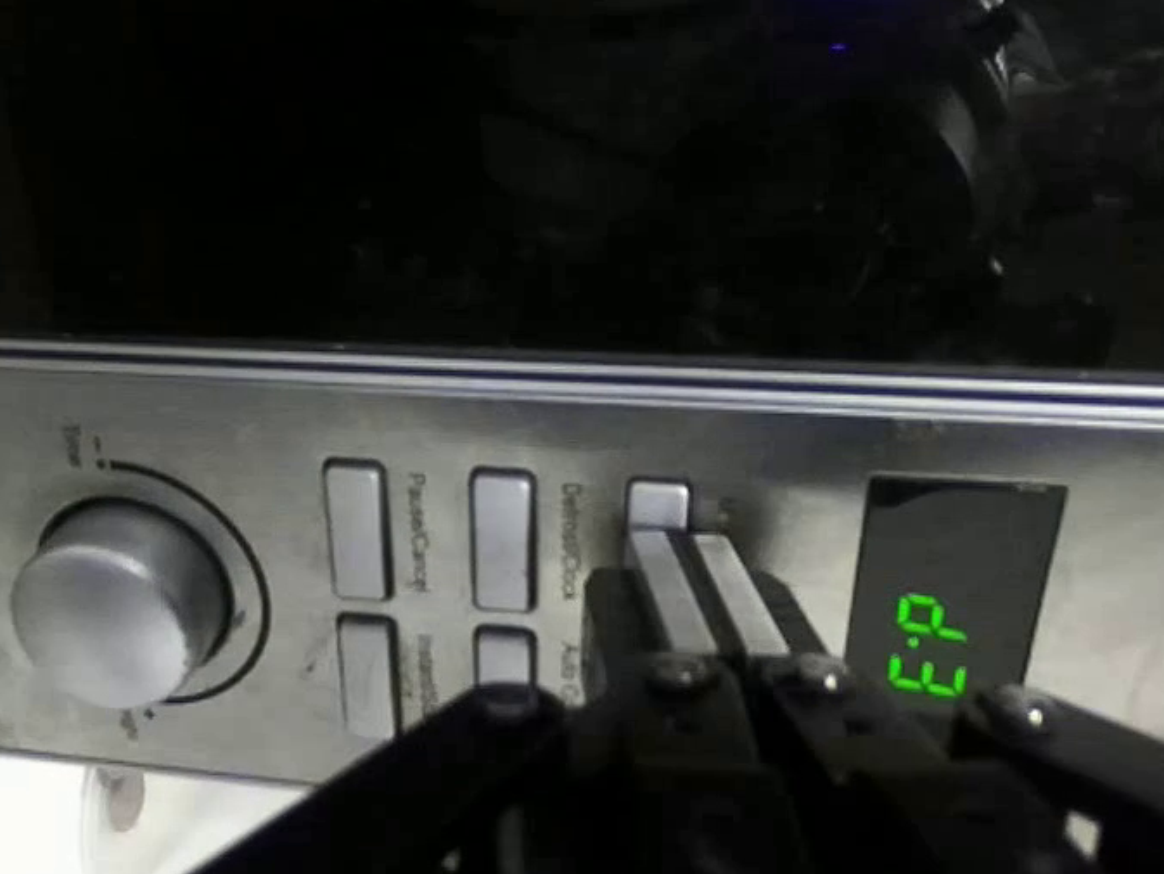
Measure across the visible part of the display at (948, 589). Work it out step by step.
Real span ≈ 2.4 cm
Edges: (855, 576), (1042, 603)
Span in the image = sqrt((1042 - 855)^2 + (603 - 576)^2) = 189 px
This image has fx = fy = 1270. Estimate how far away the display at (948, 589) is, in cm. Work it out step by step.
Depth = focal length * real span / span in the image = 1270 * 2.4 / 189 = 16.1 cm
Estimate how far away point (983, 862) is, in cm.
9.4
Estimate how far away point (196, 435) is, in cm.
18.4
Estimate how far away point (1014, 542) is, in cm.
16.4
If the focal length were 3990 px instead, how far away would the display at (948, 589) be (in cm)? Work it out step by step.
Depth = focal length * real span / span in the image = 3990 * 2.4 / 189 = 50.7 cm
